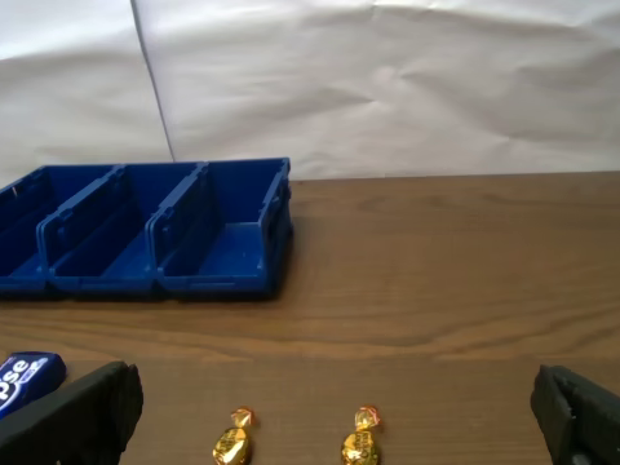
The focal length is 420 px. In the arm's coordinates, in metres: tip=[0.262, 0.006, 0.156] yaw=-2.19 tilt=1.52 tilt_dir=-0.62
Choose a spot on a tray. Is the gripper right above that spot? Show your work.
Tray: at (274, 212)
Going straight down, the gripper lands: below the image
Error right in the image ≈ -0.075 m
Error up in the image ≈ 0.283 m
Image right, in the arm's axes = (cos(yaw), sin(yaw)) = (cos(-2.19), sin(-2.19)) = (-0.580, -0.814)
Image up, in the arm's axes = (-sin(yaw), cos(yaw)) = (0.814, -0.580)
Move = error right · image right + error up · image up = -0.075 · (-0.580, -0.814) + 0.283 · (0.814, -0.580) = (0.274, -0.103) m
Goal = tip + move = (0.262, 0.006) + (0.274, -0.103) = (0.536, -0.097) m
Length of the move = √(0.274² + (-0.103)²) = 0.293 m
Lined up (within 0.02 m)? 0.293 ≥ 0.02, so no
